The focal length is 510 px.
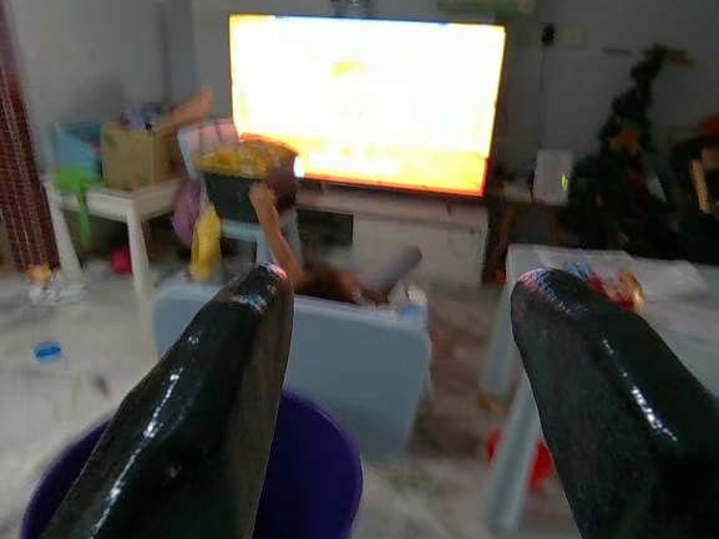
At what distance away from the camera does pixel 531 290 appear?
94mm

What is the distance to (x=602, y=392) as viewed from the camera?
2.66 inches

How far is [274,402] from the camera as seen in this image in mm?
90

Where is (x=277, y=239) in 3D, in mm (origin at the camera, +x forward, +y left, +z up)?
(1352, 221, 82)

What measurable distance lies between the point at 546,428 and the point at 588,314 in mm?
24

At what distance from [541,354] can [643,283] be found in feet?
3.83

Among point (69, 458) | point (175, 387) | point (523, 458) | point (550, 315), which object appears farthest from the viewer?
point (523, 458)

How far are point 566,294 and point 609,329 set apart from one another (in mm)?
14

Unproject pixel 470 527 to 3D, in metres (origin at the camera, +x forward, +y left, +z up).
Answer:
(1.063, -0.230, -0.534)

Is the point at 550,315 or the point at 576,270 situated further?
the point at 576,270

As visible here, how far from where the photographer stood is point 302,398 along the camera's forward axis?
0.54 meters

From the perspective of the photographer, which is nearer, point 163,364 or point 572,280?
point 163,364

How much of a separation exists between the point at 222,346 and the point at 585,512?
0.06m

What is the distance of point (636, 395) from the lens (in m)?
0.06

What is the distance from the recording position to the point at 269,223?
1372 mm

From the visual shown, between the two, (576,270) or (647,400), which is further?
(576,270)

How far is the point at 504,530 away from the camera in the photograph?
1.05 m

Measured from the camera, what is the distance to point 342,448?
1.640ft

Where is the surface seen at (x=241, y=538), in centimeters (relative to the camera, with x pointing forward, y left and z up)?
(7.3, 1.7, -3.8)

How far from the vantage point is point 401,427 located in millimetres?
636

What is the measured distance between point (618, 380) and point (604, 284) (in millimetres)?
990

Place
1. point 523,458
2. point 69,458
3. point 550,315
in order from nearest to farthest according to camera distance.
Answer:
1. point 550,315
2. point 69,458
3. point 523,458

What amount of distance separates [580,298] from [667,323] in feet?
3.49
